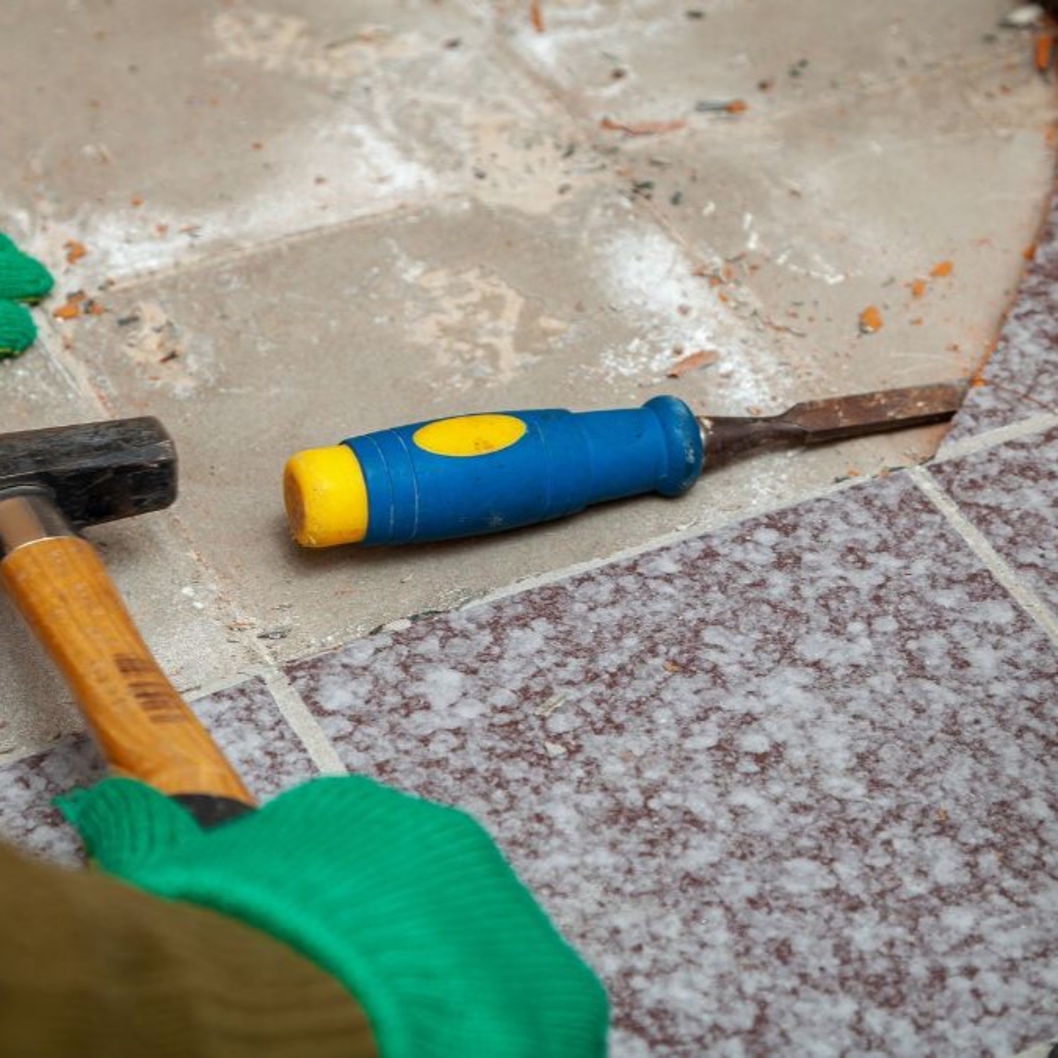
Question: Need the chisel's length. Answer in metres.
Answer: Maybe 0.251 meters.

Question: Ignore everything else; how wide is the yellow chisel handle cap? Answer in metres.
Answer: It's about 0.035 meters across.

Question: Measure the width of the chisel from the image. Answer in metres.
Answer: 0.039 meters wide.

